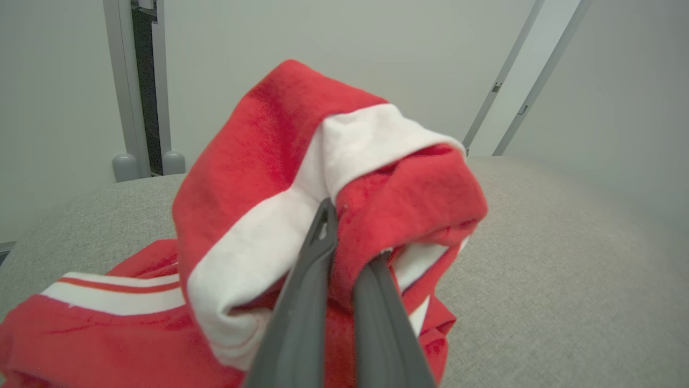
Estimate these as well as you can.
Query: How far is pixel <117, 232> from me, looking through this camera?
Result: roughly 21.0 cm
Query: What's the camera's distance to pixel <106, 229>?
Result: roughly 21.1 cm
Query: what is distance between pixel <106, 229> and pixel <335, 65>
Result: roughly 52.5 cm
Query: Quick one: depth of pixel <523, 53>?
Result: roughly 85.8 cm
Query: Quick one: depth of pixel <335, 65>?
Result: roughly 59.0 cm
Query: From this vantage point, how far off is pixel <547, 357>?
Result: roughly 18.8 cm
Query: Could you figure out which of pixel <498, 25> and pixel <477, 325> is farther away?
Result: pixel <498, 25>
